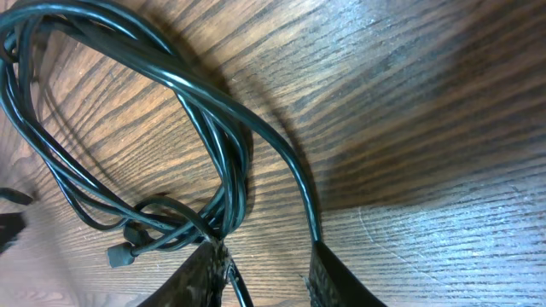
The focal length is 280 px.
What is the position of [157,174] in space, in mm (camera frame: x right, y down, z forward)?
(-62, 12, 151)

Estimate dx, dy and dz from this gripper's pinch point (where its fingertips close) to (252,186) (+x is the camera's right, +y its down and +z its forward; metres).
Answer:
(-0.008, -0.020, 0.026)

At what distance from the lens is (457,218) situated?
8.5cm

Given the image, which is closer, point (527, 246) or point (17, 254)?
point (527, 246)

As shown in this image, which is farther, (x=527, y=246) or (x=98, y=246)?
(x=98, y=246)

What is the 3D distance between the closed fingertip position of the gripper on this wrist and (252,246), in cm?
4.8

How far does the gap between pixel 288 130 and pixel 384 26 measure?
44 mm

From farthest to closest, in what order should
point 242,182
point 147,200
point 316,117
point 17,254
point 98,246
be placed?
point 17,254, point 98,246, point 147,200, point 242,182, point 316,117

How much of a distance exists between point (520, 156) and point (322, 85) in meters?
0.055

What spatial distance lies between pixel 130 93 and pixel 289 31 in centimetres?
8.8

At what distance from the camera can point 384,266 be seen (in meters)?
0.107

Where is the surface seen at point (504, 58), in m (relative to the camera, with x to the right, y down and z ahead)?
(0.055, -0.022, 0.064)

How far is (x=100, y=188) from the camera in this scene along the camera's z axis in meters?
0.172

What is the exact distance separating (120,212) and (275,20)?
15.3 cm

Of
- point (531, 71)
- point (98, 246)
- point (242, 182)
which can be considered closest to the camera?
point (531, 71)

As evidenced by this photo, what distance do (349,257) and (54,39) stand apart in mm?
178

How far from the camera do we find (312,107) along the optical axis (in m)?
0.092

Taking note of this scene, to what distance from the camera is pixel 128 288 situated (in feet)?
0.847

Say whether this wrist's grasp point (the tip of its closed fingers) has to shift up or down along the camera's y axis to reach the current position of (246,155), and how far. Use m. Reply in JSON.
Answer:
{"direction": "up", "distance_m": 0.033}

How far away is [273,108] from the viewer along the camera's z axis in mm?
99

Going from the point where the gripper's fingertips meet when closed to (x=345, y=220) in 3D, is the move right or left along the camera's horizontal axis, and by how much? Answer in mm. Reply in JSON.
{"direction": "right", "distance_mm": 29}

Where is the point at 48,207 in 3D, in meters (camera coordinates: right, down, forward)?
(-0.214, 0.053, 0.263)

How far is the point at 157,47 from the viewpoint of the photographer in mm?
99

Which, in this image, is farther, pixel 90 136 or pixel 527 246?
pixel 90 136

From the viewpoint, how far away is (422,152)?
82mm

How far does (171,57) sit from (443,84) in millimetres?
87

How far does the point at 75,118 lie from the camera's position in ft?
0.545
